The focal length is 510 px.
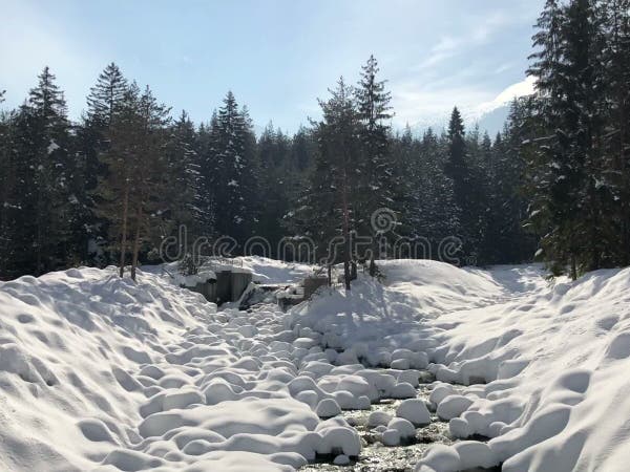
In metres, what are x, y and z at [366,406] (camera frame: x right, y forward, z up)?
(1.02, 10.04, -3.36)

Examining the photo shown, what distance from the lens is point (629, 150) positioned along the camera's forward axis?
729 inches

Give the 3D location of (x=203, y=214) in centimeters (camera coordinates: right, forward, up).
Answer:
(-1030, 4713, 198)

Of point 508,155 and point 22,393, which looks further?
point 508,155

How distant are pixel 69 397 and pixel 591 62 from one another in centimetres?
2072

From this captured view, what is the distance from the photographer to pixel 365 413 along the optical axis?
9.63 m

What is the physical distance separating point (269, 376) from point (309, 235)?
588 inches

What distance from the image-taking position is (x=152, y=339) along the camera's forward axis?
14302 millimetres

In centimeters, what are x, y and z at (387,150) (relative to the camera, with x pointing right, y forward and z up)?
(437, 3057, 512)

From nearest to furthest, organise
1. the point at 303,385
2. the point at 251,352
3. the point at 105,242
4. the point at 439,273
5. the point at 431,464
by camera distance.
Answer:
the point at 431,464 → the point at 303,385 → the point at 251,352 → the point at 439,273 → the point at 105,242

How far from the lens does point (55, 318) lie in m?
10.4

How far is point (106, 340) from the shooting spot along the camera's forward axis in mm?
11796

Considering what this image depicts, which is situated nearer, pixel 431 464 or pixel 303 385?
pixel 431 464

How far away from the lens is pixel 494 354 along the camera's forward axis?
1192 centimetres

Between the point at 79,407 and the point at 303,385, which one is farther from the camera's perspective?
the point at 303,385

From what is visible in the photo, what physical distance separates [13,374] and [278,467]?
3.87 meters

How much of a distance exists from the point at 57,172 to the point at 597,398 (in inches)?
1490

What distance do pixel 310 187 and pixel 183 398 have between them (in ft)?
57.8

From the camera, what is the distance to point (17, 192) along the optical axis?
33.7 m

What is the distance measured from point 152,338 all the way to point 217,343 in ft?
6.09

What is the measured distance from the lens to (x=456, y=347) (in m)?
14.1

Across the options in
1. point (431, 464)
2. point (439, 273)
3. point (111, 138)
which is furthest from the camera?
point (439, 273)

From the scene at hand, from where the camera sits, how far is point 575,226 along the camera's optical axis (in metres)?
19.0
